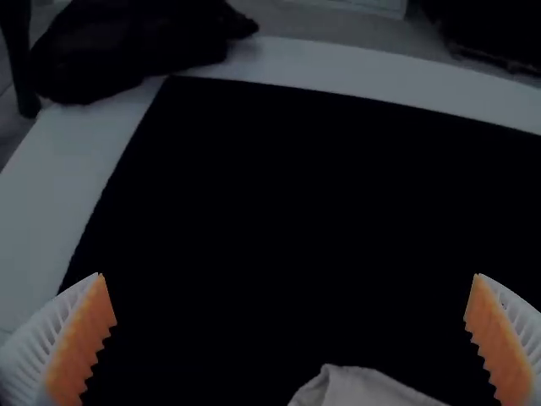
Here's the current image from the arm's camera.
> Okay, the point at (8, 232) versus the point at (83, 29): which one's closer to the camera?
the point at (8, 232)
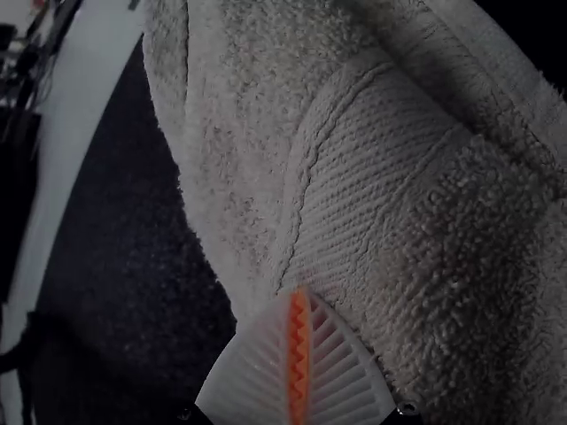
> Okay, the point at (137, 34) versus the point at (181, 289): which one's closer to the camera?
the point at (181, 289)
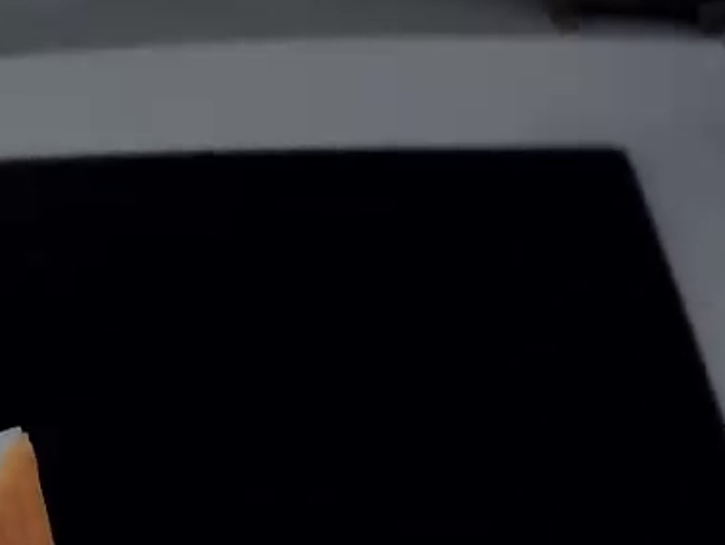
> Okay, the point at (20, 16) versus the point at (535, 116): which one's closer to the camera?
the point at (535, 116)
